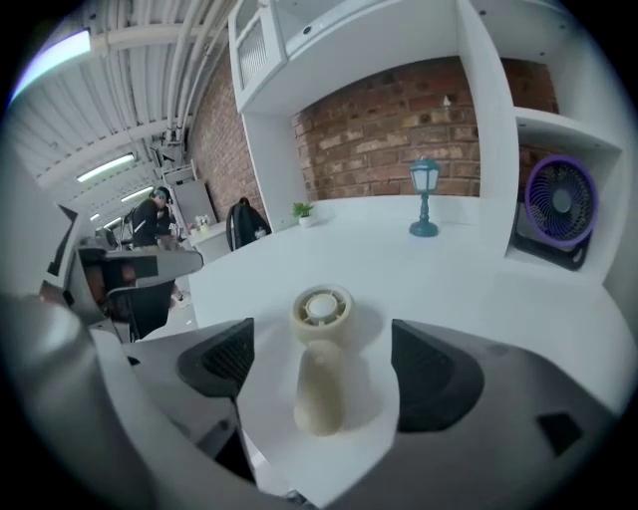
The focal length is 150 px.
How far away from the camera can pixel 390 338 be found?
0.482 feet

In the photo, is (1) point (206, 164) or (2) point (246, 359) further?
(1) point (206, 164)

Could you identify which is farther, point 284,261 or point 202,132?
point 202,132

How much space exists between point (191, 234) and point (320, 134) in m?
1.986

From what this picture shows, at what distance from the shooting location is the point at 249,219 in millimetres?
951

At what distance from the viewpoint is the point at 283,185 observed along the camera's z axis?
63.2 cm

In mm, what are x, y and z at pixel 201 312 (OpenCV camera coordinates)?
(-230, 122, 239)

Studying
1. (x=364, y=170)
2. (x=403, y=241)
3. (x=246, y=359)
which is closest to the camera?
(x=246, y=359)

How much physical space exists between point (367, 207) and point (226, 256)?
1.840ft

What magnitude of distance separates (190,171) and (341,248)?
3565 millimetres

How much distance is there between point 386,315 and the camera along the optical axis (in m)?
0.176

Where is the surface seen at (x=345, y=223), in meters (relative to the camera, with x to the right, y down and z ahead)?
(0.097, -0.099, 0.559)

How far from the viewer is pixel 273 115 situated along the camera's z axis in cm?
51.4

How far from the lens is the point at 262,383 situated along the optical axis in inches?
4.78

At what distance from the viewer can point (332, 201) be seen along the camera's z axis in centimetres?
65.6

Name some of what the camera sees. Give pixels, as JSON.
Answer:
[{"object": "fan", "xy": [320, 343]}]

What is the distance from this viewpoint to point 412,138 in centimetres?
40.4

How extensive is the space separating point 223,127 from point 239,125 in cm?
39.9
